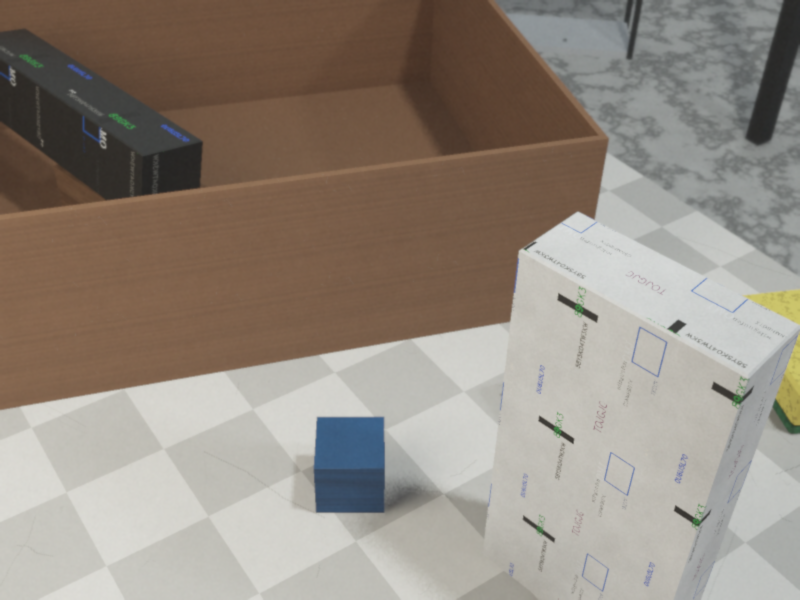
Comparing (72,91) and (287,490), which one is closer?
(287,490)

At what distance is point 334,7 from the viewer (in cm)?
76.4

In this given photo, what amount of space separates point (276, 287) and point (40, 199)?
0.786ft

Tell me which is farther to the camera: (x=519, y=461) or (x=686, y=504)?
(x=519, y=461)

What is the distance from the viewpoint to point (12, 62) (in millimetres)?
625

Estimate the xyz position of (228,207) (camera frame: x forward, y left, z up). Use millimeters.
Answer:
(498, 85, 46)

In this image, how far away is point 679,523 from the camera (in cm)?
36.5

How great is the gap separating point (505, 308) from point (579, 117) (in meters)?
0.118

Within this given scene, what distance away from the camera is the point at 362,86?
0.813 m

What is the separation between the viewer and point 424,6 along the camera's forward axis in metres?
0.784

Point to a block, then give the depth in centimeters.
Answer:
[349,464], 47.2 centimeters

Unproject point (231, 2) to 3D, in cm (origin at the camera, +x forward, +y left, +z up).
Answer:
(74.0, 12.4, 21.8)

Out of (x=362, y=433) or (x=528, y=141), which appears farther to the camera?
(x=528, y=141)

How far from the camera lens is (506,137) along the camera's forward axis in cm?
67.5

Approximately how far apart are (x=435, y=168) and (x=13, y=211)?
0.318 meters

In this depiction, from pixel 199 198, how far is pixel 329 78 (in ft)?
1.109

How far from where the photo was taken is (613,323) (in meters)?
0.343

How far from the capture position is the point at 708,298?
340 mm
